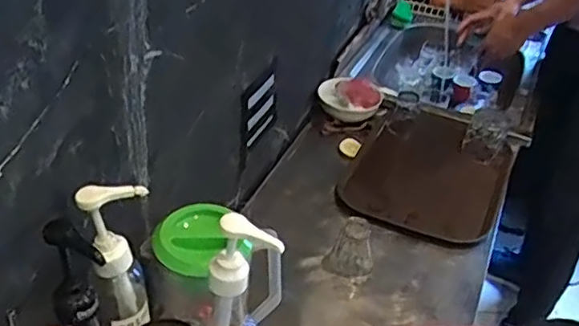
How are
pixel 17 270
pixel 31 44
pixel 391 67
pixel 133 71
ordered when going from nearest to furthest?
pixel 31 44 < pixel 17 270 < pixel 133 71 < pixel 391 67

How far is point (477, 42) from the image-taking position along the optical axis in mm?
1552

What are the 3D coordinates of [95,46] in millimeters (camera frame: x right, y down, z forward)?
(-199, -119, 625)

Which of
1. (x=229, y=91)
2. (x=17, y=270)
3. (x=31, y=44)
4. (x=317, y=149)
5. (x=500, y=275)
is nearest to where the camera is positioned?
(x=31, y=44)

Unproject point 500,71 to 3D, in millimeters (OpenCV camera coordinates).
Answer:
(583, -254, 1687)

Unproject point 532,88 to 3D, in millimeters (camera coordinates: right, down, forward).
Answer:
(644, -197, 1619)

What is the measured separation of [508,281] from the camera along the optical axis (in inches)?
82.95

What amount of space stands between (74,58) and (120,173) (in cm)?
17.7

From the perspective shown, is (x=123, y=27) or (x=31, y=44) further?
(x=123, y=27)

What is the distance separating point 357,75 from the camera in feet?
5.108

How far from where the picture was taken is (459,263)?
1089mm

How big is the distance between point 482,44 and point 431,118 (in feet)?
0.819

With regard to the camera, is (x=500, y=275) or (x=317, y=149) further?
(x=500, y=275)

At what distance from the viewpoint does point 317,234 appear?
1113 millimetres

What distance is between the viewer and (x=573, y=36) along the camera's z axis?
1406mm

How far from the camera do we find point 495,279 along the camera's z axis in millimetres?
2087

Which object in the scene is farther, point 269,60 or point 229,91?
point 269,60

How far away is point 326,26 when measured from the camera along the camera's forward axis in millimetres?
1385

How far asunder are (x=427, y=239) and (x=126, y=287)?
1.995ft

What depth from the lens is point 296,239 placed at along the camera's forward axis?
109.8 centimetres

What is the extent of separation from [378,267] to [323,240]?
11.7 centimetres

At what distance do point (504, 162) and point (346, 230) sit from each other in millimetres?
512

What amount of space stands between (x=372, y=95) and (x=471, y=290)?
541mm
